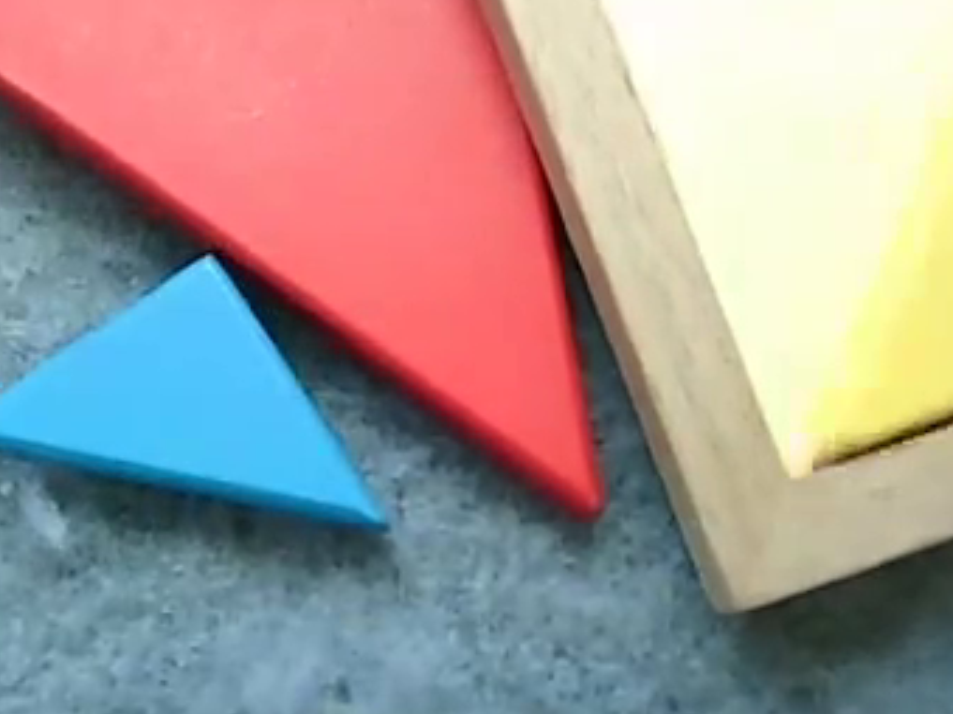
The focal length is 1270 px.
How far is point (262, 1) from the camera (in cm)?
13.6
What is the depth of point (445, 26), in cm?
13.4
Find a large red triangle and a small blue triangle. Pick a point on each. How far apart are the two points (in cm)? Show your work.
Large red triangle: at (299, 130), depth ≈ 13.4 cm
Small blue triangle: at (175, 400), depth ≈ 13.1 cm
Difference across the image ≈ 3.1 cm
Depth difference = 13.4 - 13.1 = 0.3 cm
Straight-line distance = √(difference across the image² + depth difference²) = √(3.1² + 0.3²) = 3.1 cm
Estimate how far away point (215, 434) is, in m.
0.131
